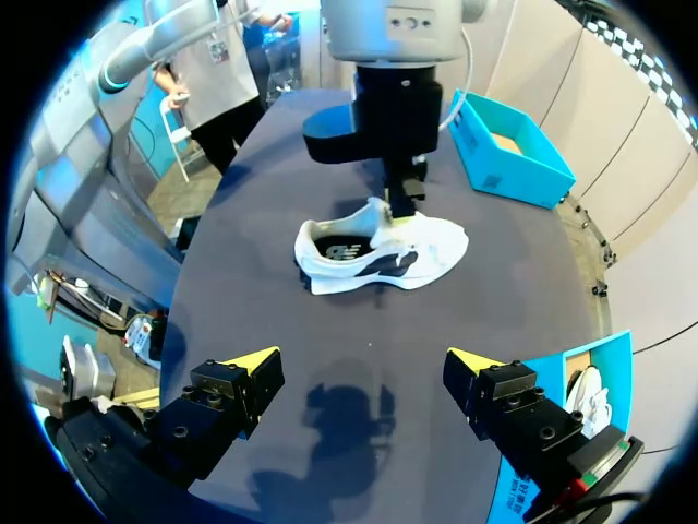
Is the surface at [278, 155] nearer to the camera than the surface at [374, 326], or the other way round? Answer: The surface at [374, 326].
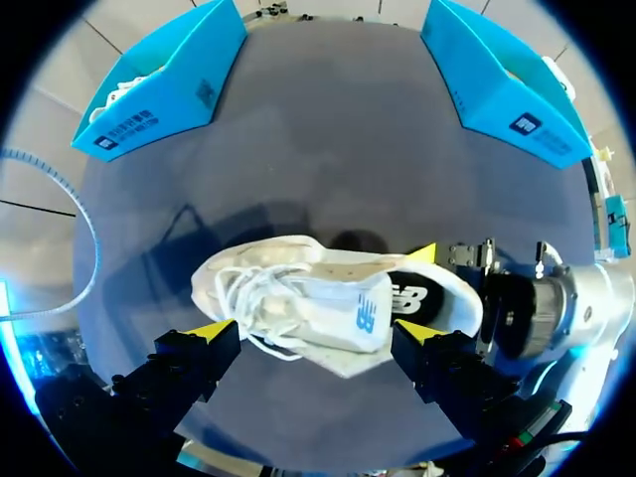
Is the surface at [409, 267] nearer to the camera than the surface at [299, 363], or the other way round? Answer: The surface at [409, 267].
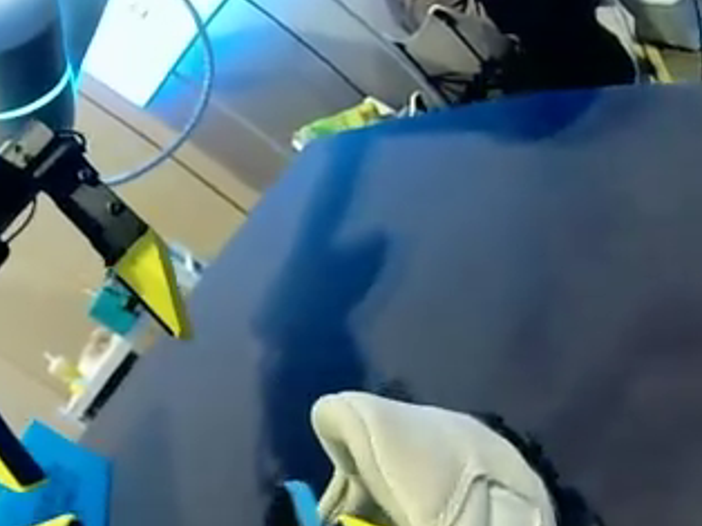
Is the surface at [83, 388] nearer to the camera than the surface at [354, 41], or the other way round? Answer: The surface at [83, 388].
